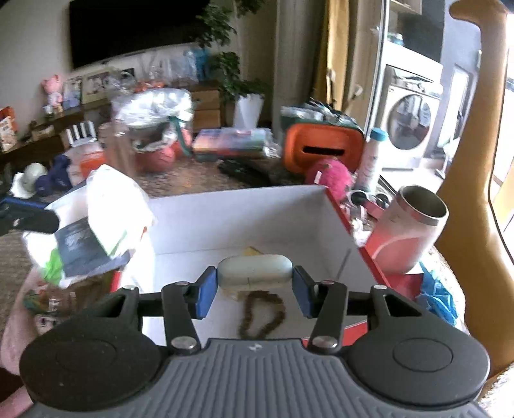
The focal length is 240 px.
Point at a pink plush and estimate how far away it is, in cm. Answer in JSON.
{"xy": [329, 175], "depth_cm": 45.8}
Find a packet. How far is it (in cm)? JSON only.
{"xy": [96, 222], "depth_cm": 13.9}
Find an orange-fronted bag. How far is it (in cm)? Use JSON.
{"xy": [321, 148], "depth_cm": 50.5}
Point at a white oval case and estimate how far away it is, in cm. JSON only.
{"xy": [255, 272], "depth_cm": 13.7}
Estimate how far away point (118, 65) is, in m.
1.497
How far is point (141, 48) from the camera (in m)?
1.405
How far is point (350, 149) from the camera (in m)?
0.502
